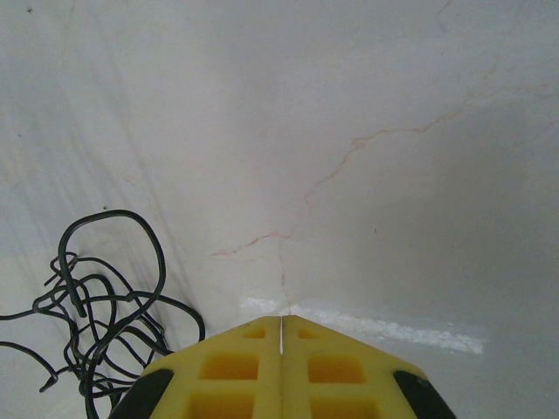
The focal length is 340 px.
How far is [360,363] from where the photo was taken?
0.223 feet

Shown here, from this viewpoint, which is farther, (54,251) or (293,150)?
(54,251)

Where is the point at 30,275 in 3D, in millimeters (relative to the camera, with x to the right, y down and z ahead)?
(-174, 46, 238)

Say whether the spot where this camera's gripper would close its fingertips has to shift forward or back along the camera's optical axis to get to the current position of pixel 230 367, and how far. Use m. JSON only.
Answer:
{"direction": "back", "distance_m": 0.021}

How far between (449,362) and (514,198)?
0.059 metres

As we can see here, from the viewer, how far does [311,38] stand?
12.1 centimetres

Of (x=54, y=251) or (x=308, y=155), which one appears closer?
(x=308, y=155)

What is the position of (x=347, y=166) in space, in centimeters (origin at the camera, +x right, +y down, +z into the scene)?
(2.5, -1.5, 12.2)

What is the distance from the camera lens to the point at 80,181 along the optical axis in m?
0.194

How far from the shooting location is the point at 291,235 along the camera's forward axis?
0.137 metres

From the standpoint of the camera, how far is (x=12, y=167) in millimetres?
226

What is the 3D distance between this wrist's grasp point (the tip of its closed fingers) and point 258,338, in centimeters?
1.9

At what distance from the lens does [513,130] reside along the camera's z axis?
9.8cm

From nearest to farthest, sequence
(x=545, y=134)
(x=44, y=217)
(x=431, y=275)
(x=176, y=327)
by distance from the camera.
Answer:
(x=545, y=134) < (x=431, y=275) < (x=176, y=327) < (x=44, y=217)

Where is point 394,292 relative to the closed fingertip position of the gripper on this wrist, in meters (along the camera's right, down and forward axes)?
(0.040, -0.004, 0.028)

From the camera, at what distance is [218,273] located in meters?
0.158

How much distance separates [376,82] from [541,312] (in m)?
0.087

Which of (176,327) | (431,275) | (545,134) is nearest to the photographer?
(545,134)

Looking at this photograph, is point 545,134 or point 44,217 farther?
point 44,217

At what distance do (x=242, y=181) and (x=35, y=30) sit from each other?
0.515 feet

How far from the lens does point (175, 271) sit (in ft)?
0.560

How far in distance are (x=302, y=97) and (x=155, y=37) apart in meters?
0.078

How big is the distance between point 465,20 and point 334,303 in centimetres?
10.3

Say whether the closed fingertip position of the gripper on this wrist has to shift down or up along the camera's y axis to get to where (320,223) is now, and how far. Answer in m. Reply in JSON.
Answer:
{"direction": "up", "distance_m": 0.028}

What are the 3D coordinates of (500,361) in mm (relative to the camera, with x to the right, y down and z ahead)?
(72, 49, 110)

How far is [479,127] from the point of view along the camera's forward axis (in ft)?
0.334

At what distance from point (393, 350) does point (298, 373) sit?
0.253 feet
